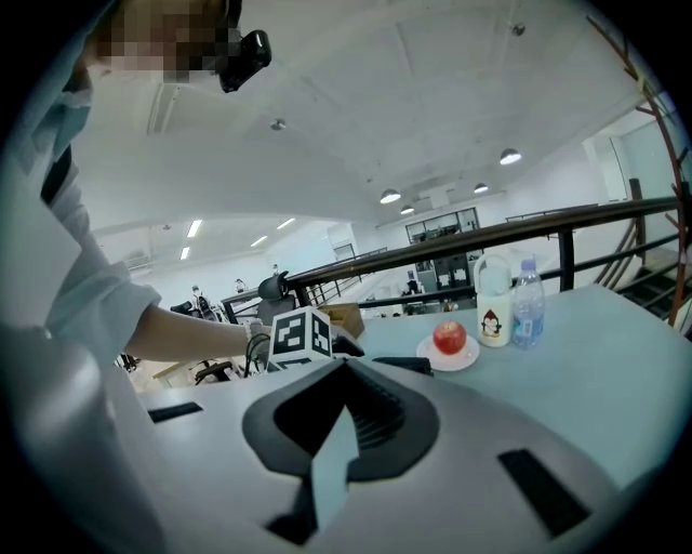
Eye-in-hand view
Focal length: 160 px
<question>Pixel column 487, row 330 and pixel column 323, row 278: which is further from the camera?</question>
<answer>pixel column 323, row 278</answer>
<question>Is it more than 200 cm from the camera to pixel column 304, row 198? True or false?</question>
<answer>True</answer>
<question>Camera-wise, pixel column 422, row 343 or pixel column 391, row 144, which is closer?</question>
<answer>pixel column 422, row 343</answer>
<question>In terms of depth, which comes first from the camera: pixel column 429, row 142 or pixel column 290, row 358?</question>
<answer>pixel column 290, row 358</answer>
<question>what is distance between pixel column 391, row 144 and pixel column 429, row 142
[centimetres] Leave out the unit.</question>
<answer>97.9</answer>
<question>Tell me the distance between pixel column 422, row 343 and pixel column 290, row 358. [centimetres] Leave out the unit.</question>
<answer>36.2</answer>
